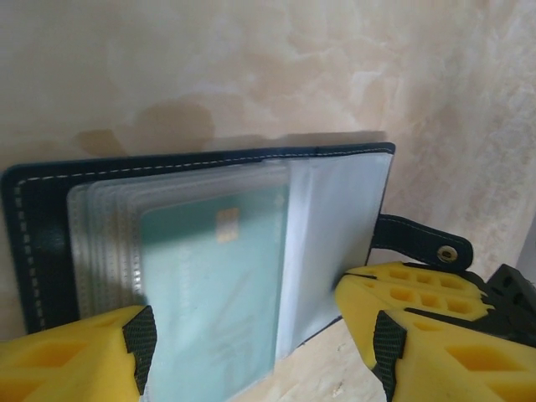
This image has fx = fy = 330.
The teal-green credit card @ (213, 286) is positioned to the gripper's left.
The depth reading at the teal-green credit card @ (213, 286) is 10.9 cm.
